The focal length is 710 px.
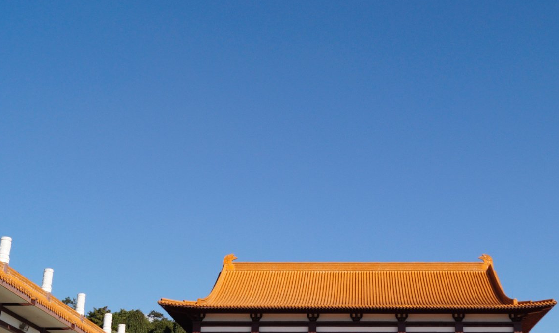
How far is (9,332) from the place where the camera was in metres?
30.5

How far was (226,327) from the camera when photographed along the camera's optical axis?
42.9 metres

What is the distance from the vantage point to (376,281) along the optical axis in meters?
47.0

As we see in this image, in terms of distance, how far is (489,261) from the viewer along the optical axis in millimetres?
47977

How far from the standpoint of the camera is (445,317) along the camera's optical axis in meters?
41.5

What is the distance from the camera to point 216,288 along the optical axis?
46667 mm

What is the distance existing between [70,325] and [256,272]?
20.1 meters

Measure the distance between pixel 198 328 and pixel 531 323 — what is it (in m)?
21.1

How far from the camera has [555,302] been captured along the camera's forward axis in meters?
40.4

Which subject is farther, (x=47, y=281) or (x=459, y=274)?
(x=459, y=274)

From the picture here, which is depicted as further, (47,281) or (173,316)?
(173,316)

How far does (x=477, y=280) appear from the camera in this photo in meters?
46.2

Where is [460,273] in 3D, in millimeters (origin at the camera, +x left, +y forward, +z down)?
(-12354, 47640, 7348)

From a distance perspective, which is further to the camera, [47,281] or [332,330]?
[332,330]

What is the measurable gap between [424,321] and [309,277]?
30.8 feet

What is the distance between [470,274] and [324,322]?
457 inches

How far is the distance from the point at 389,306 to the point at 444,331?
382 cm

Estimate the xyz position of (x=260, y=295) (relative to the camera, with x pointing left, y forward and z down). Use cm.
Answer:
(119, 4553, 827)

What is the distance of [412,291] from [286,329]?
349 inches

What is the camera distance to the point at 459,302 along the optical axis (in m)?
42.2

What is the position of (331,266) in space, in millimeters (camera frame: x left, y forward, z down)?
(-3629, 49131, 6939)
